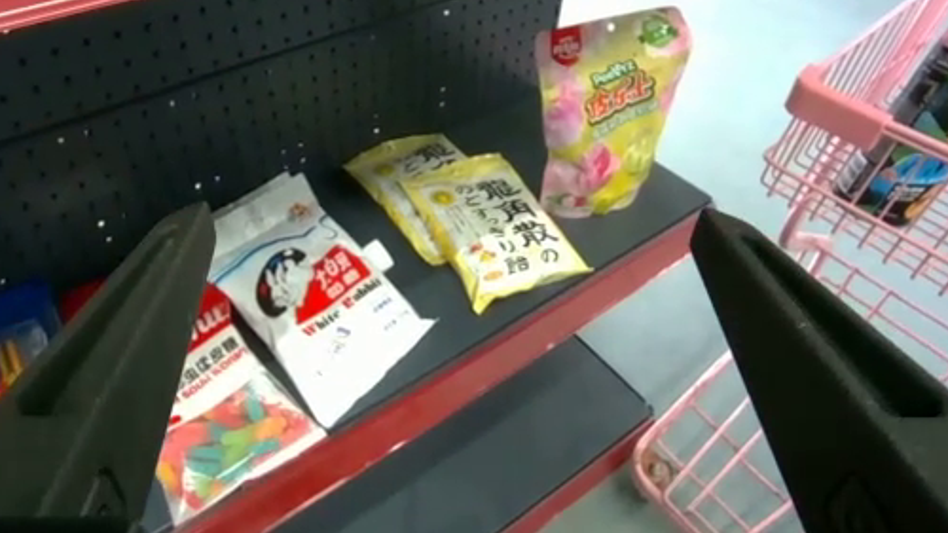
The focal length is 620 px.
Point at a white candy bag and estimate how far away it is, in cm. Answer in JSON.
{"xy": [325, 310], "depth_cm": 52.4}
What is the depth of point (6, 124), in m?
0.478
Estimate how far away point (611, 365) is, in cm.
100.4
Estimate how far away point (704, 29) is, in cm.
206.4
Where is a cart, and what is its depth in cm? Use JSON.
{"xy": [711, 465], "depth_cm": 95.1}
